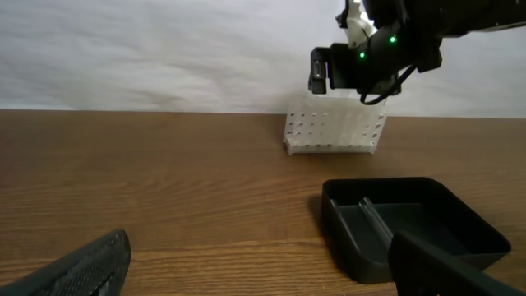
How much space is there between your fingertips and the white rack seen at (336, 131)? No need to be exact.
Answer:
approximately 0.42 m
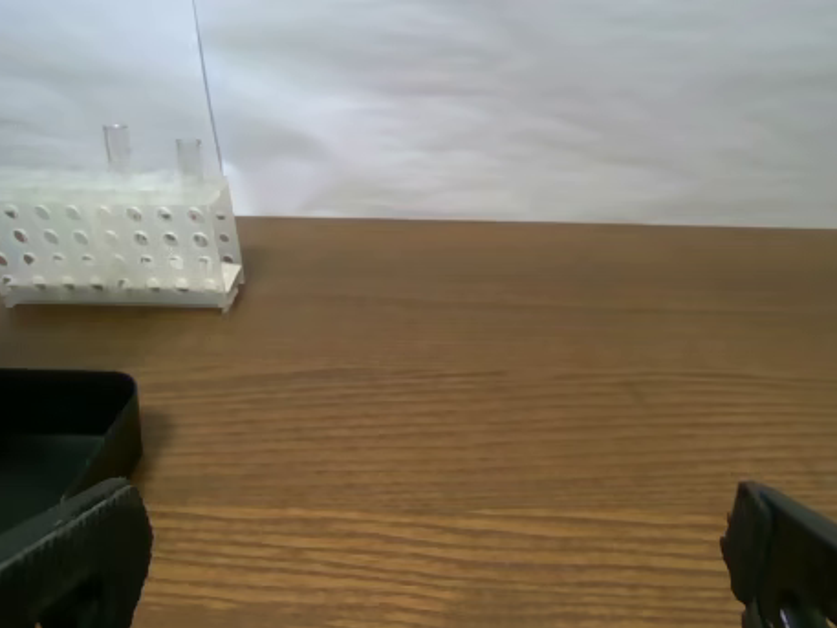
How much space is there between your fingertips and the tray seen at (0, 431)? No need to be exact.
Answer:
approximately 0.35 m
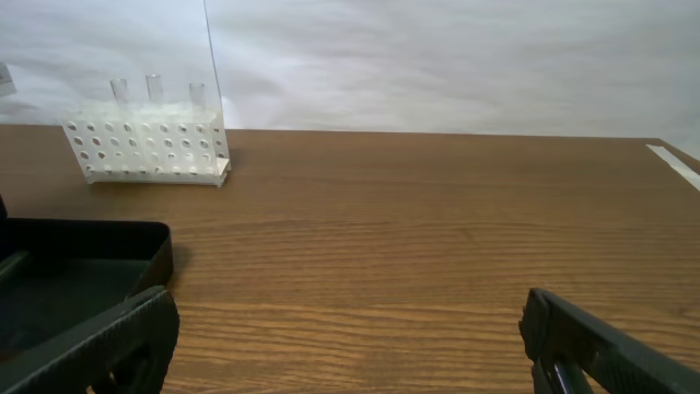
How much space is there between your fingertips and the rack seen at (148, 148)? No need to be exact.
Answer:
approximately 0.43 m
